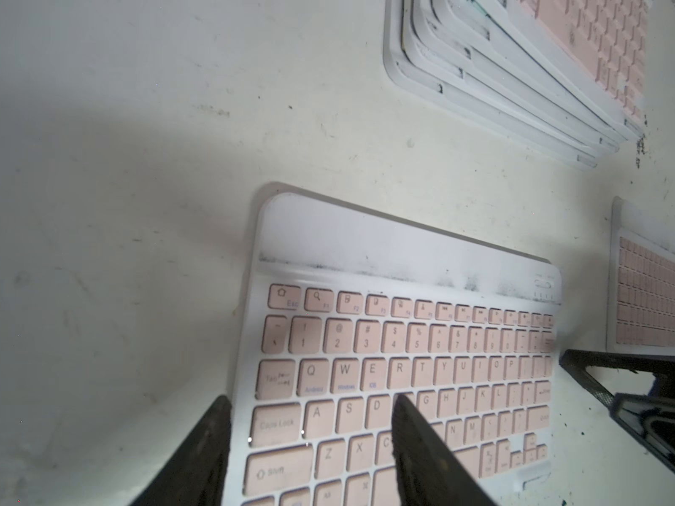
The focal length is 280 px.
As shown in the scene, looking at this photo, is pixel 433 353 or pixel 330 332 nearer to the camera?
pixel 330 332

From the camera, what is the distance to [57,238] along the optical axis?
76 mm

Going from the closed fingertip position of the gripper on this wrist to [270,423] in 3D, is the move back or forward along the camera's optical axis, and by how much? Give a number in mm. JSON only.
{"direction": "forward", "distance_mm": 19}

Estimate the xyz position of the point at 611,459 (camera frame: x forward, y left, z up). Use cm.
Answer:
(30.2, -25.9, -18.5)

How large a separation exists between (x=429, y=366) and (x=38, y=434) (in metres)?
0.163

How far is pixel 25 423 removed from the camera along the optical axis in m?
0.073

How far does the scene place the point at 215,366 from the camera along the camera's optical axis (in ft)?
0.334

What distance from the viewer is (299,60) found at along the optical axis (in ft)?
0.393

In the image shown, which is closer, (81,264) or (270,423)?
(81,264)

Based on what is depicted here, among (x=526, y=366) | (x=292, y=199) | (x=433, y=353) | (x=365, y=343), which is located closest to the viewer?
(x=292, y=199)

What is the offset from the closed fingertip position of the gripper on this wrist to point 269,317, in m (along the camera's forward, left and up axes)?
(0.014, 0.018, 0.025)

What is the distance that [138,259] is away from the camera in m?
0.087

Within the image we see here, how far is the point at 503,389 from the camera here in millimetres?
201

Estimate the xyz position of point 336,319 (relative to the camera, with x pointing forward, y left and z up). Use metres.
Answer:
(0.129, 0.001, -0.028)

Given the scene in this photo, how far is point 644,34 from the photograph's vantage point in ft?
0.825

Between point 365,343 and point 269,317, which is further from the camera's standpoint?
point 365,343

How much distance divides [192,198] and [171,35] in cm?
5.3

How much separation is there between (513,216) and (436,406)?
0.134 m

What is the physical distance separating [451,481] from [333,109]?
0.129 metres

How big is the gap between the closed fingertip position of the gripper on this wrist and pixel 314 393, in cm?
3.1

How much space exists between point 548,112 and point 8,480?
30.9 centimetres

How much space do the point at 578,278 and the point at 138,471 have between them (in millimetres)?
329

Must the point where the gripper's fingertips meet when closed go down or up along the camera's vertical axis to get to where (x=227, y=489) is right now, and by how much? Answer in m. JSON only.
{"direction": "down", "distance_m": 0.036}

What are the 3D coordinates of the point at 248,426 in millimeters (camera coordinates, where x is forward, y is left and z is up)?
(110, 36, -64)

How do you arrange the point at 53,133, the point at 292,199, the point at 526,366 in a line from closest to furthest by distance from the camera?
1. the point at 53,133
2. the point at 292,199
3. the point at 526,366

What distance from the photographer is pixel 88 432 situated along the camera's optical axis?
3.17 inches

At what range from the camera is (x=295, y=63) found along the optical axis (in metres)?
0.118
